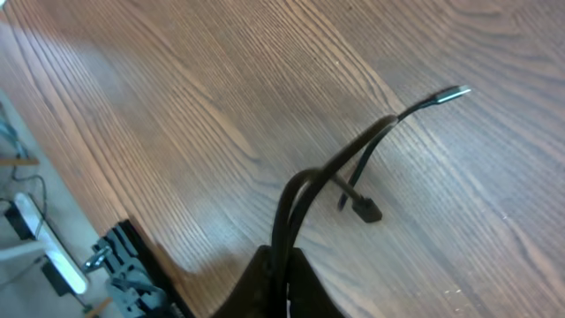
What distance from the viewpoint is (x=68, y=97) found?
42.4cm

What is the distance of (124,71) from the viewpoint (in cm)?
39.6

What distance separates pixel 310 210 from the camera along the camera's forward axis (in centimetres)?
33.0

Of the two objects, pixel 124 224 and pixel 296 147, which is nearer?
pixel 296 147

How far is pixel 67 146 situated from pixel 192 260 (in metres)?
0.260

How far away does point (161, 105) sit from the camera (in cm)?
38.1

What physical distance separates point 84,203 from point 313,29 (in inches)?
15.84

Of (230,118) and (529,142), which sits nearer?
(529,142)

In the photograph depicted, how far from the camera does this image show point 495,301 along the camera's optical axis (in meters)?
0.284

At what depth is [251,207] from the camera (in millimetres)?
350

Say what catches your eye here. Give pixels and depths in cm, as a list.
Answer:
- small plug (366,210): 31.4 cm

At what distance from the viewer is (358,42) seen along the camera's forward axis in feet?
1.029

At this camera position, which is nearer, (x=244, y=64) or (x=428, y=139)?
(x=428, y=139)

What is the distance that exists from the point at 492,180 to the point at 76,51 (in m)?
0.560

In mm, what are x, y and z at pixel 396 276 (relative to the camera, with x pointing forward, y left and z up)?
(308, -122, -126)

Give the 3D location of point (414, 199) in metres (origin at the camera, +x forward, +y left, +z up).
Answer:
(0.302, -0.138, -0.042)

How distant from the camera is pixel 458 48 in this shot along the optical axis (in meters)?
0.288

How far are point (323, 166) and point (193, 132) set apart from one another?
0.172 m
